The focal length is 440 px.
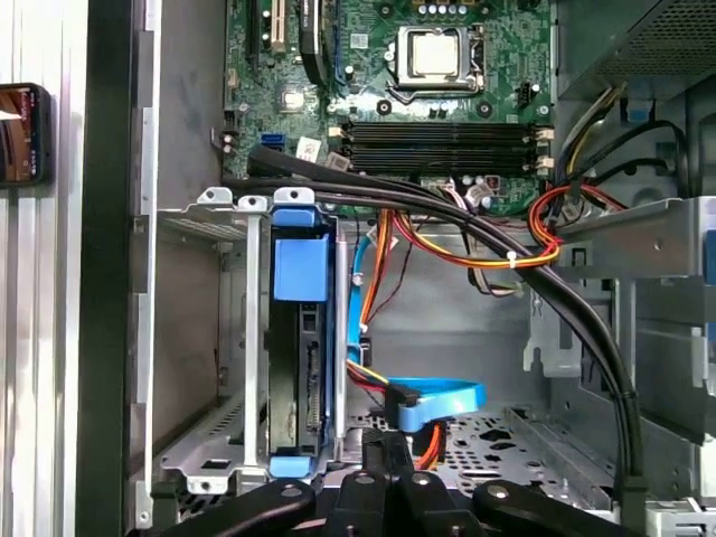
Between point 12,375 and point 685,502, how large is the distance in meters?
0.44

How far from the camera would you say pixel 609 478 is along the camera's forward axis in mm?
229

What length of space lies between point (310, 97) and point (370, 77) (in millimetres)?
48

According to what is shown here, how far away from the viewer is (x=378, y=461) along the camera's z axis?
137 mm

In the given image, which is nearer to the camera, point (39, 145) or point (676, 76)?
point (676, 76)

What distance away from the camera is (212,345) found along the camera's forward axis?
0.32 meters

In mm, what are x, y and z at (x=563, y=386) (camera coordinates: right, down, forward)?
(143, 79, 307)

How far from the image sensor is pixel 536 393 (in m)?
0.34

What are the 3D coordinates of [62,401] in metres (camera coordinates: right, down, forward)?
(-0.235, 0.101, 0.347)

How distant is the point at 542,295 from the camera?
0.802ft

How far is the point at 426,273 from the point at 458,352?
0.216 feet

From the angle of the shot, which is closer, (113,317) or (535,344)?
(113,317)

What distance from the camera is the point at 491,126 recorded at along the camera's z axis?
323 millimetres

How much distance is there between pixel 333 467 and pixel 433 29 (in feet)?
1.01

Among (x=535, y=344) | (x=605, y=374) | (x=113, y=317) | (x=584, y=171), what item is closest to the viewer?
(x=113, y=317)

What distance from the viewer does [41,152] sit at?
33.6 cm

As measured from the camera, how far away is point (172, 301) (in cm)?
25.5

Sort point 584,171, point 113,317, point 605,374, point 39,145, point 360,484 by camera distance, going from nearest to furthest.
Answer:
point 360,484 → point 113,317 → point 605,374 → point 584,171 → point 39,145

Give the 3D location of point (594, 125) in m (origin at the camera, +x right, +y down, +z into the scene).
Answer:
(0.173, -0.109, 0.321)

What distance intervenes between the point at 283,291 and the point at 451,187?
6.58 inches

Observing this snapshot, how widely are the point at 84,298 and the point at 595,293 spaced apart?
26.2cm

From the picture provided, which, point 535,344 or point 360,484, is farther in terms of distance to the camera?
point 535,344

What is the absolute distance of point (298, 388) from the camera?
190mm
